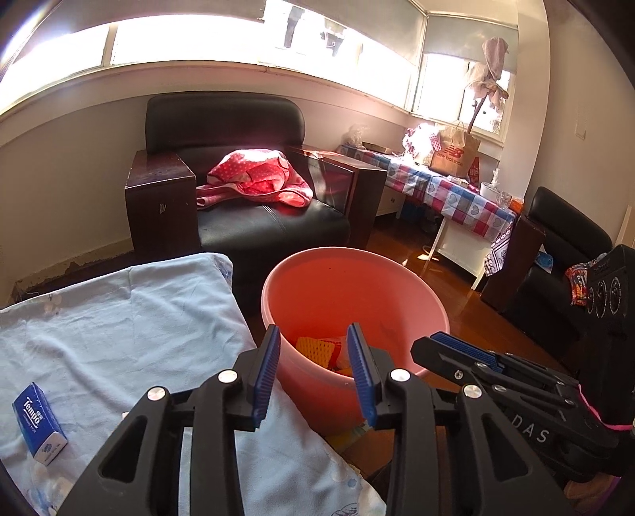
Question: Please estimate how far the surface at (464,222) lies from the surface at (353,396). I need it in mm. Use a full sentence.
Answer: The surface at (464,222) and the surface at (353,396) are 1341 mm apart.

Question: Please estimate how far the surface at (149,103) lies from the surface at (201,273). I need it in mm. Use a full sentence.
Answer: The surface at (149,103) and the surface at (201,273) are 1003 mm apart.

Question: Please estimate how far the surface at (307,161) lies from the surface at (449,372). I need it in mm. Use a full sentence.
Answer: The surface at (307,161) and the surface at (449,372) are 1041 mm apart.

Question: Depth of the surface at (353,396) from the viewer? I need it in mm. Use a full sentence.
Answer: Measured from the camera, the surface at (353,396) is 198 mm away.

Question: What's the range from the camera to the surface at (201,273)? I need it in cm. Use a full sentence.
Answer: The surface at (201,273) is at a depth of 31.2 cm.

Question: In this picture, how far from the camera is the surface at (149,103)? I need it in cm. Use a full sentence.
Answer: Relative to the camera, the surface at (149,103) sits at a depth of 69.7 cm.

